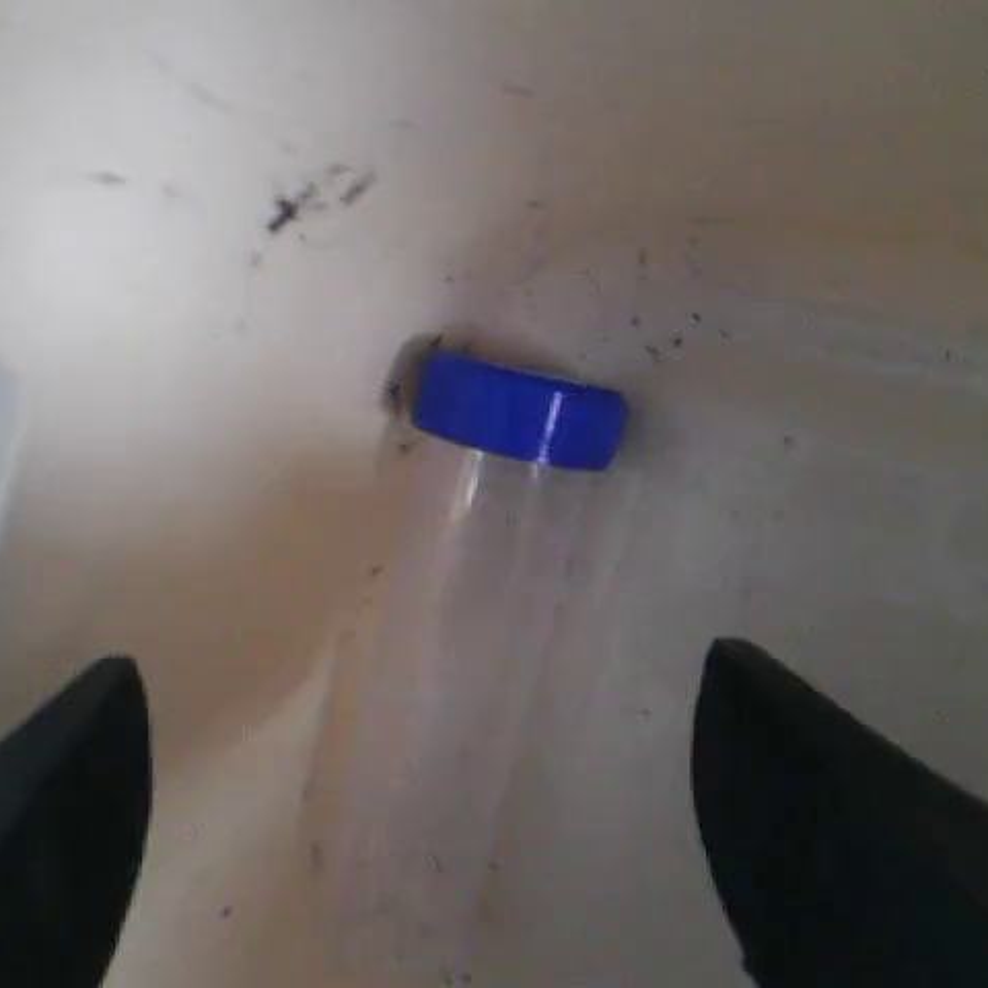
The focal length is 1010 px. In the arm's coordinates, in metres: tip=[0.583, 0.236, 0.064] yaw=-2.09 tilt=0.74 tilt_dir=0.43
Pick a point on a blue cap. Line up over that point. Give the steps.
Blue cap: pixel (530, 416)
Going straight down, the gripper lands at: (635, 672)
Error right in the image ≈ -0.009 m
Error up in the image ≈ 0.042 m
Image right, in the arm's axes = (cos(yaw), sin(yaw)) = (cos(-2.09), sin(-2.09)) = (-0.496, -0.868)
Image up, in the arm's axes = (-sin(yaw), cos(yaw)) = (0.868, -0.496)
Move = error right × image right + error up × image up = -0.009 × (-0.496, -0.868) + 0.042 × (0.868, -0.496) = (0.041, -0.013) m
Goal = tip + move = (0.583, 0.236) + (0.041, -0.013) = (0.624, 0.223) m
Length of the move = √(0.041² + (-0.013)²) = 0.043 m
Already lined up (within 0.02 m)? 0.043 ≥ 0.02, so no
